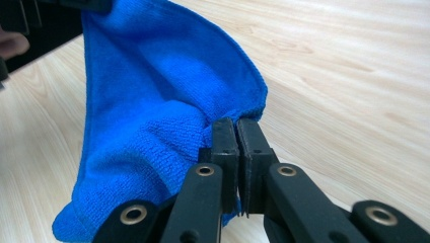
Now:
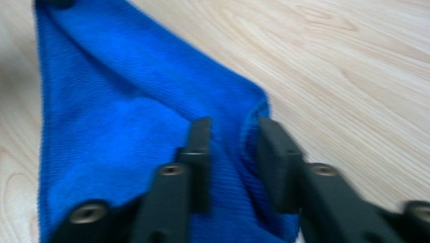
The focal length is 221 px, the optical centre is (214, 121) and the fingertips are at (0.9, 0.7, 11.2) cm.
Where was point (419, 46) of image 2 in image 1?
[352, 59]
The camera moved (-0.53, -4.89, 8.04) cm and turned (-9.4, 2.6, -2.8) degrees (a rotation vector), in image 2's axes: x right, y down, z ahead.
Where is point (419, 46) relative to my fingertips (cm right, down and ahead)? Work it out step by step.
In image 1: (352, 59)
Lens distortion: small
Without the rotation = (352, 59) rotated by (9.4, -2.6, 2.8) degrees = (350, 27)
Shift in x = 350 - 419 = -69 px
Pixels from centre = 350 - 214 = 136 px
Depth = (focal length * move right - pixels from centre * move ahead) / shift = (221 * (-0.53) - 136 * 8.04) / (-69) = (-117.13 - 1093.44) / (-69) = -1210.57 / (-69) = 17.5 cm
Right of the camera = (x - centre x) * depth / focal length = (419 - 214) * 17.5 / 221 = 16.2 cm
Down from the camera = (y - centre y) * depth / focal length = (46 - 121) * 17.5 / 221 = -5.9 cm
From the fingertips = (right, down, depth) - fingertips = (16.2, -5.9, 17.5) - (0.9, 0.7, 11.2) = (15.3, -6.6, 6.3) cm
Between the fingers? no
